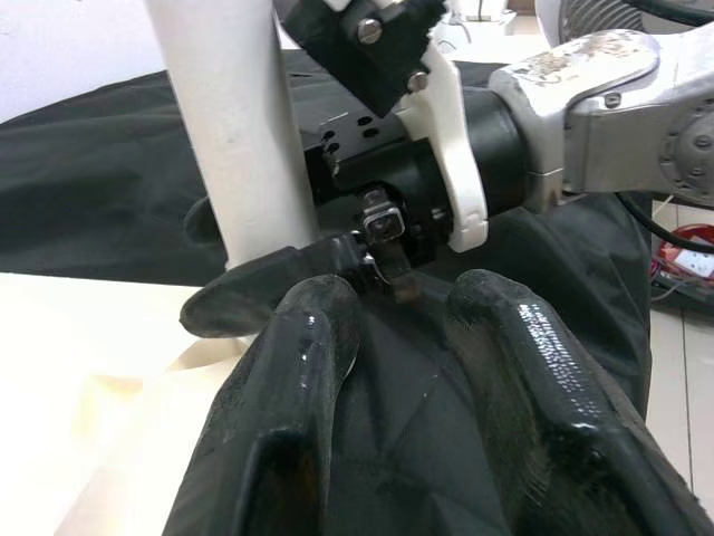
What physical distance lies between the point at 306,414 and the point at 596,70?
156 mm

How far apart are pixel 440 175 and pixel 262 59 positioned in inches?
2.56

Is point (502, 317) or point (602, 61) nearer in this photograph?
point (502, 317)

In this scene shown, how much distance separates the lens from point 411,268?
0.16 m

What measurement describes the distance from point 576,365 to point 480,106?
0.401ft

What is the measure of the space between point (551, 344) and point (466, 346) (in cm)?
2.4

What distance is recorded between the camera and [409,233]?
154 mm

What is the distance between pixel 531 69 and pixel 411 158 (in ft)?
0.19

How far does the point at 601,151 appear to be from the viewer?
158 millimetres

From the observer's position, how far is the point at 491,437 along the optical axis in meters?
0.08

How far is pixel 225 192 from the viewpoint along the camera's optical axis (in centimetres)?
14.9

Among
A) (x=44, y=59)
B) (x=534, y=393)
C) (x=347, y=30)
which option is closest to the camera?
(x=534, y=393)

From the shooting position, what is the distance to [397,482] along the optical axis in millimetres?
186

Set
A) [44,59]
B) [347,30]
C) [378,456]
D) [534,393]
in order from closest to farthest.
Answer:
[534,393] < [347,30] < [378,456] < [44,59]

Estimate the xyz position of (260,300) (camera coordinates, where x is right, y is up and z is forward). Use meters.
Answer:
(-0.032, -0.010, 0.147)

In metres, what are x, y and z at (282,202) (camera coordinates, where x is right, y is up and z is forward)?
(-0.025, 0.022, 0.152)

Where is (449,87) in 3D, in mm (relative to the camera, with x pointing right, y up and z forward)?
(27, 54, 134)

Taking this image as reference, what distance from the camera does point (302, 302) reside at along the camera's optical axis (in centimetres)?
8.1

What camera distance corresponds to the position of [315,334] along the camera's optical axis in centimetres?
7.1

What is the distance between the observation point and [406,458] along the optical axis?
19.2 centimetres

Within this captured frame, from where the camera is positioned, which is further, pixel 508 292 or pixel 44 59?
pixel 44 59

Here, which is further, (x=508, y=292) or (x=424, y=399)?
(x=424, y=399)
